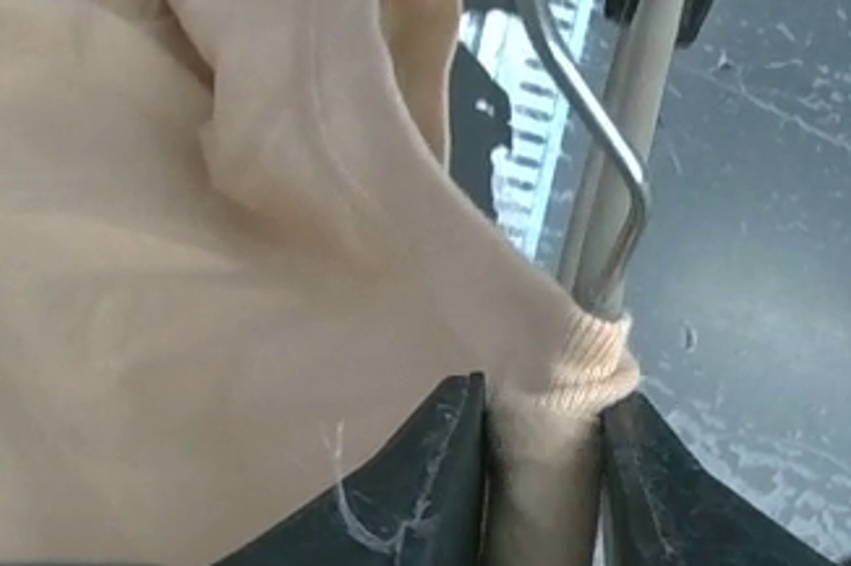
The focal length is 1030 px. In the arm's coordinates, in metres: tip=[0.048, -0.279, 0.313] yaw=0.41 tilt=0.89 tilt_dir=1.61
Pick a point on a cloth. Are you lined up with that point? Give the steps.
Cloth: pixel (103, 251)
Where the gripper would land, going straight down: (538, 391)
Error right in the picture ≈ -0.056 m
Error up in the picture ≈ 0.010 m
Picture right, in the arm's axes = (cos(yaw), sin(yaw)) = (cos(0.41), sin(0.41)) = (0.917, 0.399)
Picture up, in the arm's axes = (-sin(yaw), cos(yaw)) = (-0.399, 0.917)
Move = error right × picture right + error up × picture up = -0.056 × (0.917, 0.399) + 0.010 × (-0.399, 0.917) = (-0.055, -0.013) m
New position = tip + move = (0.048, -0.279) + (-0.055, -0.013) = (-0.007, -0.292) m
Length of the move = √((-0.055)² + (-0.013)²) = 0.057 m
Lined up (within 0.02 m)? 0.057 ≥ 0.02, so no
